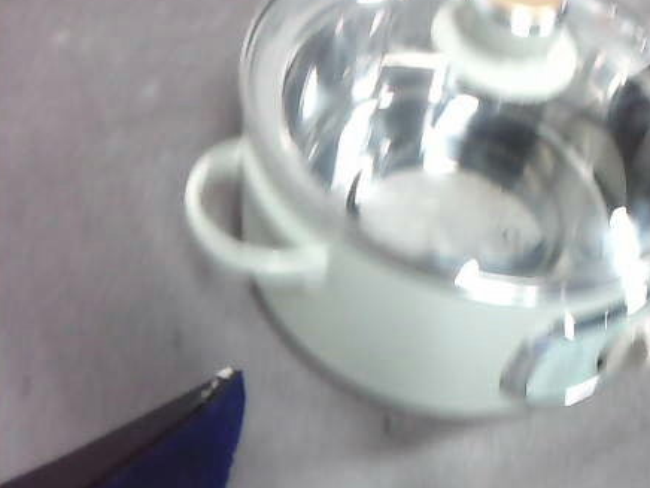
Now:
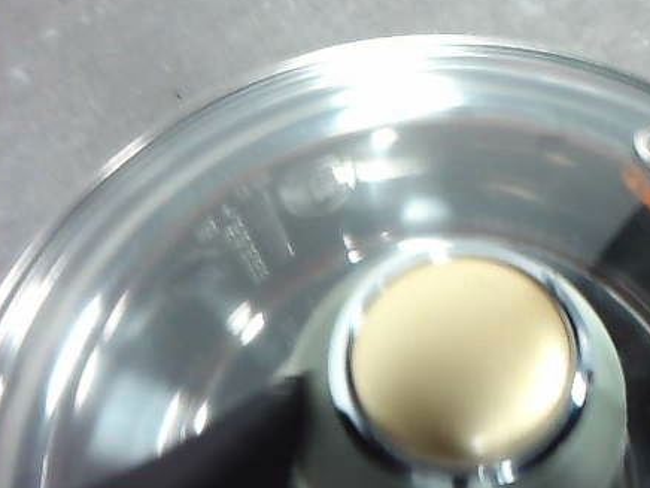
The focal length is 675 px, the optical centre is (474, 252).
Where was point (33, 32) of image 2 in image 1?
out of view
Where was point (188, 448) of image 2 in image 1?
on the gripper
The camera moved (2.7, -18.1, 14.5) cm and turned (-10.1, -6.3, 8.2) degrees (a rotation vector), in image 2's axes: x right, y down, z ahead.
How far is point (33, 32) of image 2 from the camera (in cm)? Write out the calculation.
Same point in image 1: out of view, so can't triangulate
Depth ≈ 39.2 cm
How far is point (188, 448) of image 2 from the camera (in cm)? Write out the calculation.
Same point in image 1: it moves with the camera, so can't triangulate
Depth ≈ 9.7 cm
